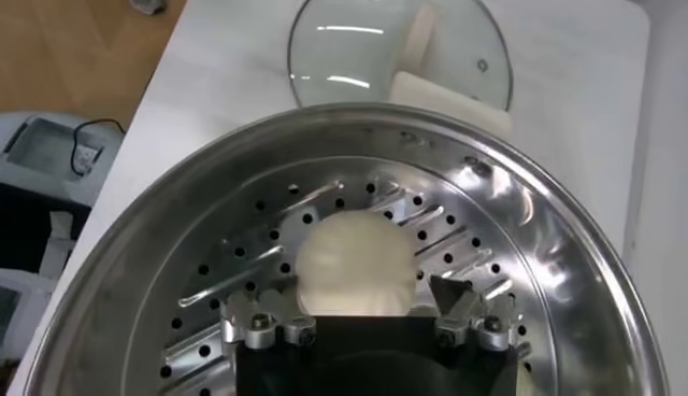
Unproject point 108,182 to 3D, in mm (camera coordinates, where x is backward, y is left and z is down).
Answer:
(-373, 256, -18)

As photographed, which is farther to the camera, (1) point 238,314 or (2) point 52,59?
(2) point 52,59

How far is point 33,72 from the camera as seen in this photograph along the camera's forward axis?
1084 millimetres

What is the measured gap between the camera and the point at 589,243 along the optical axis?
187 mm

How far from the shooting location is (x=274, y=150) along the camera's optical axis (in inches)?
9.22

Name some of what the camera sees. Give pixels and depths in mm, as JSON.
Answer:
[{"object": "perforated floor", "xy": [232, 281], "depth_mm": 245}, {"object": "baozi", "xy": [352, 265], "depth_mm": 220}]

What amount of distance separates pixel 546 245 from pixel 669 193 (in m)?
0.329

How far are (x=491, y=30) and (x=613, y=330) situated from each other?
0.408 metres

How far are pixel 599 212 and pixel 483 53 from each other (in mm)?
251

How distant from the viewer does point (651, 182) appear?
1.418ft

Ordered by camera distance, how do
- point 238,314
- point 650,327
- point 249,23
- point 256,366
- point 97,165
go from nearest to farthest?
point 256,366 < point 238,314 < point 650,327 < point 249,23 < point 97,165

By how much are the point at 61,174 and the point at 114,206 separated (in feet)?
2.330

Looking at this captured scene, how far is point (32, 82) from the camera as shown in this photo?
3.539 ft

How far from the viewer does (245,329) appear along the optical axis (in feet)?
0.477

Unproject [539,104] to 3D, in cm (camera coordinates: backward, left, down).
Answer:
(-45.5, -24.9, -12.3)

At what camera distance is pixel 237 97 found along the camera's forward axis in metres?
0.406

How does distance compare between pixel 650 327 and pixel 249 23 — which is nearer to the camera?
pixel 650 327

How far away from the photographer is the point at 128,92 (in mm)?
1112
